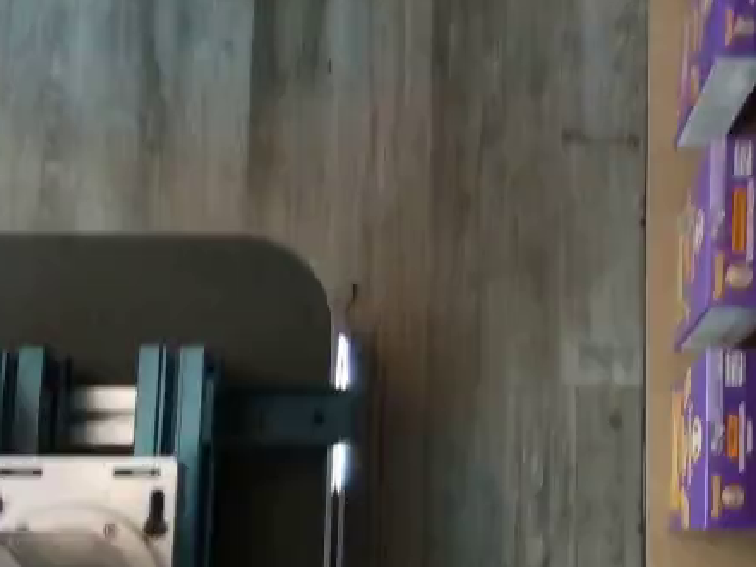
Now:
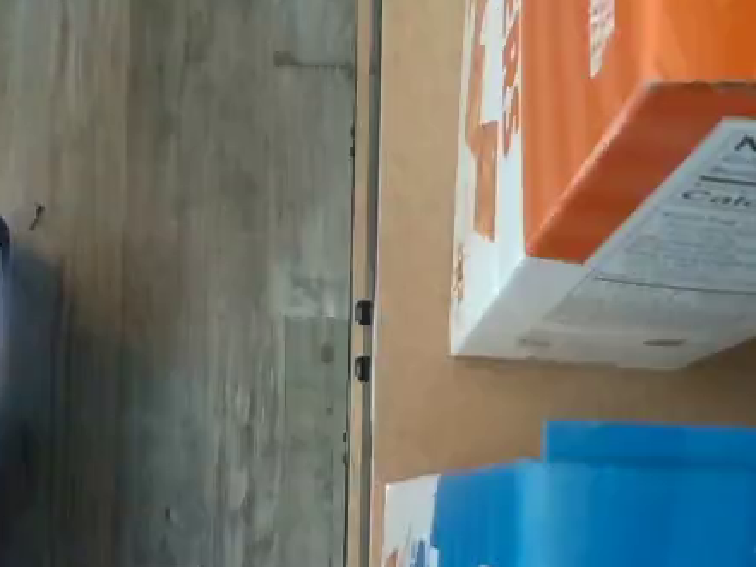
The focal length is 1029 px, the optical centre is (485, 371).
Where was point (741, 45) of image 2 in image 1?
out of view
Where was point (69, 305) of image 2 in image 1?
[380, 375]
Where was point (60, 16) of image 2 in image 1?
[370, 107]
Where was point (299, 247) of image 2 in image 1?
[589, 316]
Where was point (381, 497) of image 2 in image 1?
out of view
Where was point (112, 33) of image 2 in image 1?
[415, 120]
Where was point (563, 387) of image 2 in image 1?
out of view
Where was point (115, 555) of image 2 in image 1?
out of view
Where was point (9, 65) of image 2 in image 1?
[326, 155]
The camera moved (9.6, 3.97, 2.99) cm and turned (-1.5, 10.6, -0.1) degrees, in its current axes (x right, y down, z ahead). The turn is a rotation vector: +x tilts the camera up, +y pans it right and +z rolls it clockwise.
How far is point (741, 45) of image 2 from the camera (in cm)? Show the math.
Match in image 1: out of view, so can't triangulate
Depth by eye ≈ 11.5 cm
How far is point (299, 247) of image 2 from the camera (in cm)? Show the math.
Match in image 1: (589, 316)
Lens distortion: small
Without the rotation = (589, 316) rotated by (1.5, -10.6, 0.1) degrees = (398, 289)
Disparity in x = 398 − 299 = 99 px
Pixels from centre = 398 − 485 = -87 px
Depth = (focal length × move right − pixels from centre × move ahead) / disparity = (1029 × 9.6 − (-87) × 2.99) / 99 = (9878.4 − (-260.13)) / 99 = 10138.53 / 99 = 102.4 cm
